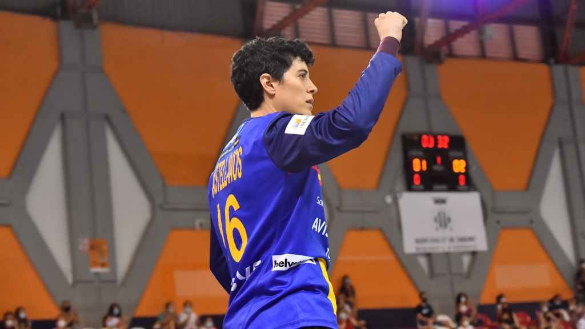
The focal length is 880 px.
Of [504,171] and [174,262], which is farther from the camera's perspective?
[504,171]

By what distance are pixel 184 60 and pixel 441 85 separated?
23.3 feet

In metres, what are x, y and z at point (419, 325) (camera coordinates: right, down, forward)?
(2.89, 3.67, 19.97)

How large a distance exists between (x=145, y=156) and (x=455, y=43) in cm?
944

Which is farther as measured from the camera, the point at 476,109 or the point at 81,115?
the point at 476,109

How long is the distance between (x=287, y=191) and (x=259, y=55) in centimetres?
58

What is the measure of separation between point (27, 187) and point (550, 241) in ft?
44.0

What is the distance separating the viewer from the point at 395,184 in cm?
2153

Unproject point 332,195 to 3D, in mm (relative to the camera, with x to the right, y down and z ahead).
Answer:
(954, 738, 20797)

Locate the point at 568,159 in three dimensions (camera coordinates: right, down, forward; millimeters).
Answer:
(7520, -132, 23891)

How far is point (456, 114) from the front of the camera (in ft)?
75.0

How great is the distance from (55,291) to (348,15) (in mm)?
9987

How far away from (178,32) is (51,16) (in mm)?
2840

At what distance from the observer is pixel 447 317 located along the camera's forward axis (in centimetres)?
2016

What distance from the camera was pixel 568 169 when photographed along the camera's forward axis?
23.8 metres

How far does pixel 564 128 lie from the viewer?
79.1 ft

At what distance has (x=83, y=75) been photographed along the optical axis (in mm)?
18500

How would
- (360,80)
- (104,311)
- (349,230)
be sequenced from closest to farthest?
1. (360,80)
2. (104,311)
3. (349,230)

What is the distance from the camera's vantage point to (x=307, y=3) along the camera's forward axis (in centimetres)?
1950

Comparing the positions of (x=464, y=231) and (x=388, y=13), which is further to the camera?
(x=464, y=231)

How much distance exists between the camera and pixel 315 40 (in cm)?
2158

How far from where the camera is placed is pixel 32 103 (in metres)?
18.0

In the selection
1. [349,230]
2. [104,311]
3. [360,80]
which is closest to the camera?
[360,80]
